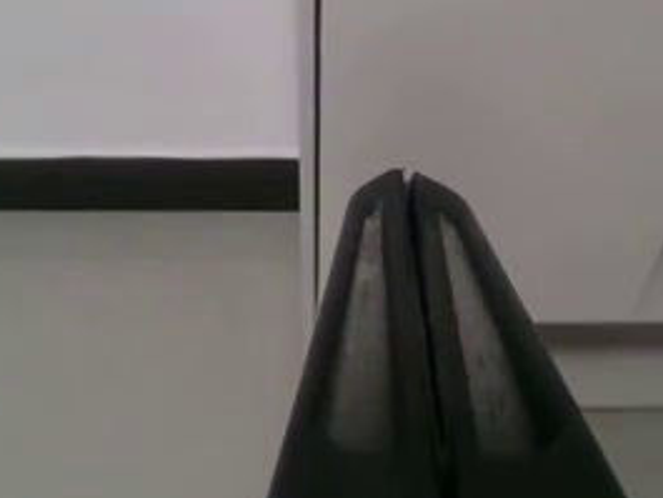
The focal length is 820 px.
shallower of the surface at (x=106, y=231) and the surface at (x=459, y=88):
surface at (x=459, y=88)
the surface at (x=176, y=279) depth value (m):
0.951
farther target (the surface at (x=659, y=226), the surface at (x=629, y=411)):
surface at (x=629, y=411)
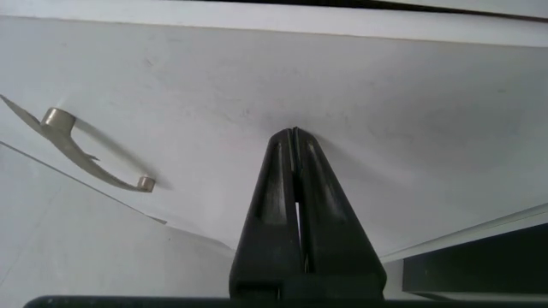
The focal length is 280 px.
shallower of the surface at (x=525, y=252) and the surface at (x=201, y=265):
surface at (x=525, y=252)
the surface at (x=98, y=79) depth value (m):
0.141
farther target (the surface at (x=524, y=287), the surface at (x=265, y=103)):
surface at (x=524, y=287)
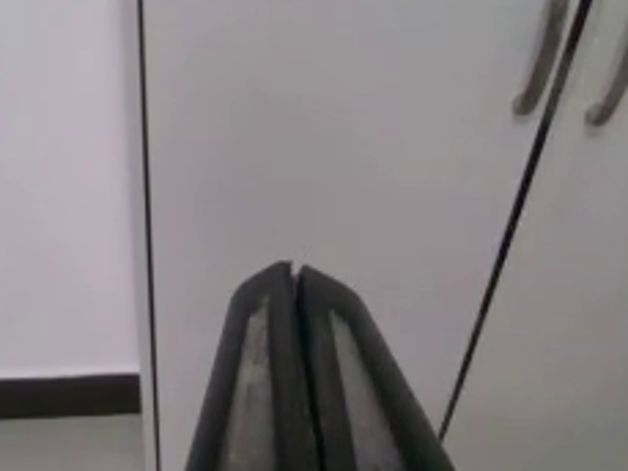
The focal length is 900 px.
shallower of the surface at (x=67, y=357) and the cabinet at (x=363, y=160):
cabinet at (x=363, y=160)
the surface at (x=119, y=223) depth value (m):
1.019
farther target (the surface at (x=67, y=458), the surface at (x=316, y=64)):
surface at (x=67, y=458)
